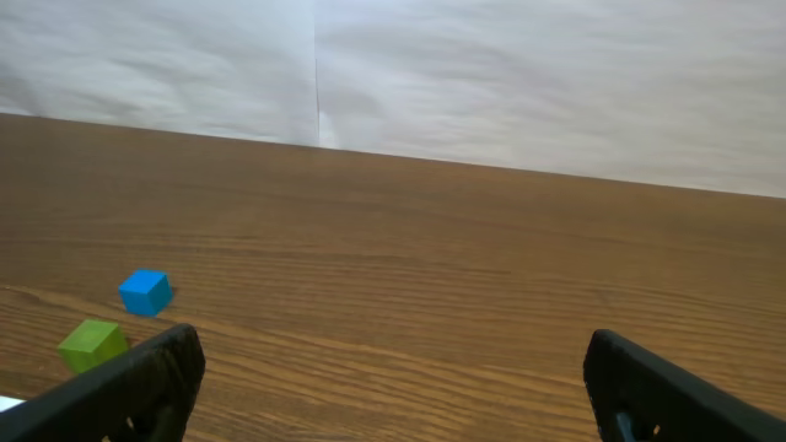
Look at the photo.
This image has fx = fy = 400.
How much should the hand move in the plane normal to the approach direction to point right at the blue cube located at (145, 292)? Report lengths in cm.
20.0 to the left and 12.5 down
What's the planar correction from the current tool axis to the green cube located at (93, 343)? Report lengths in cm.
20.4 to the left and 12.5 down
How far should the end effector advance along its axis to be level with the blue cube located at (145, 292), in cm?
17.9
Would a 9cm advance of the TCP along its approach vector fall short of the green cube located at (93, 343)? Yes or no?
Yes
